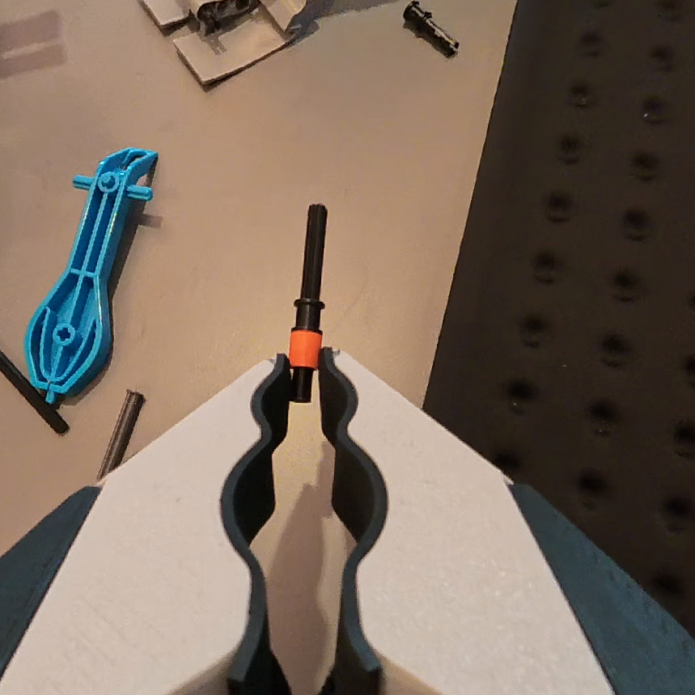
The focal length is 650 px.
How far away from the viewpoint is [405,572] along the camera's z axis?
78 millimetres

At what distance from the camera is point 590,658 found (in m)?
0.068

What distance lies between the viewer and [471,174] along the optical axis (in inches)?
9.65

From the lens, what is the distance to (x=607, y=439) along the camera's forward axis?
18.7cm

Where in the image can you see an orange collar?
[306, 349]

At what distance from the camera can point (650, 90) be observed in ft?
0.762

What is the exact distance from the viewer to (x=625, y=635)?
0.071 m

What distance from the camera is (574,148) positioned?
22.4 cm

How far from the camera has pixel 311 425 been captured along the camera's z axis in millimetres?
209
